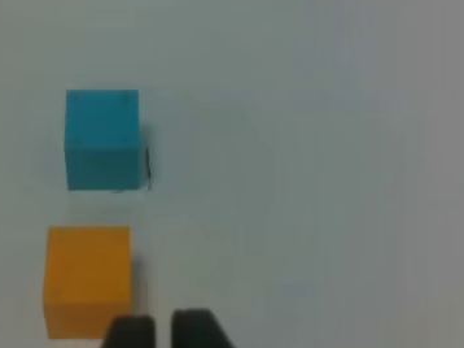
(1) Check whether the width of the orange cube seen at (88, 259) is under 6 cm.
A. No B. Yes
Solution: B
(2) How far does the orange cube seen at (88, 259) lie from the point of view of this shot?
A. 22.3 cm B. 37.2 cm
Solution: B
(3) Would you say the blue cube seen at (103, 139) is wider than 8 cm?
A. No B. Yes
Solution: A
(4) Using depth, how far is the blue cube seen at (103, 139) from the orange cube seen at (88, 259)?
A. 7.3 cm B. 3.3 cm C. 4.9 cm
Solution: A
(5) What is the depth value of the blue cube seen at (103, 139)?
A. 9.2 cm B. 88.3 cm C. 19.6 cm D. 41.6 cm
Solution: D
